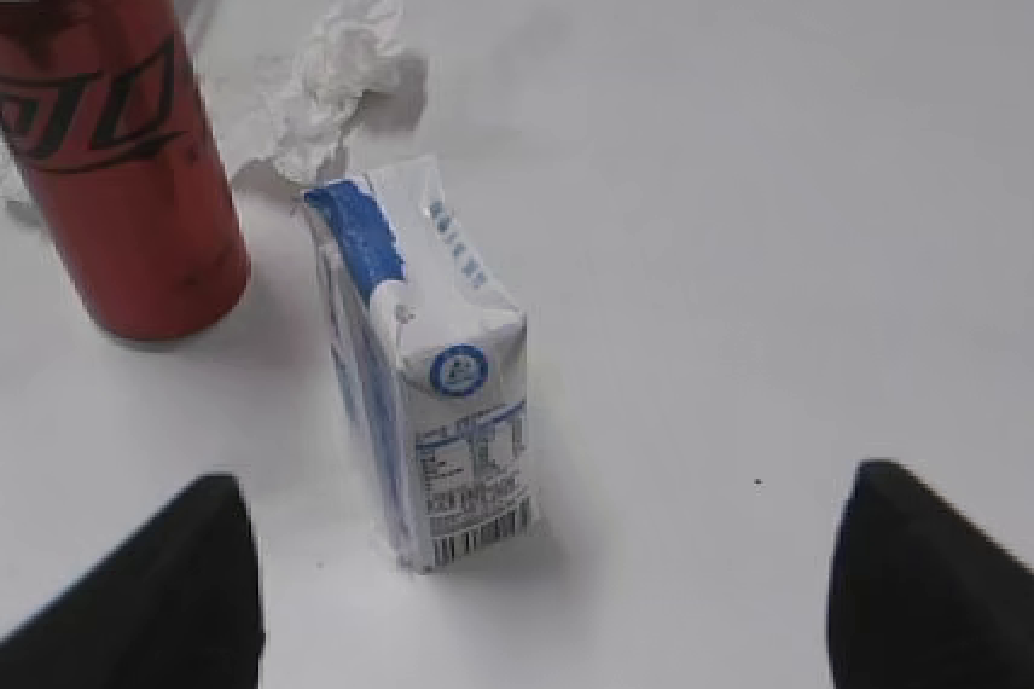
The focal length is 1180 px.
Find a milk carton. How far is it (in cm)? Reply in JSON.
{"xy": [428, 361], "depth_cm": 27.3}
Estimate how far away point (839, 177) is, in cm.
45.5
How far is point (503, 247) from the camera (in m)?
0.43
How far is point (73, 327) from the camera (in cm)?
40.1
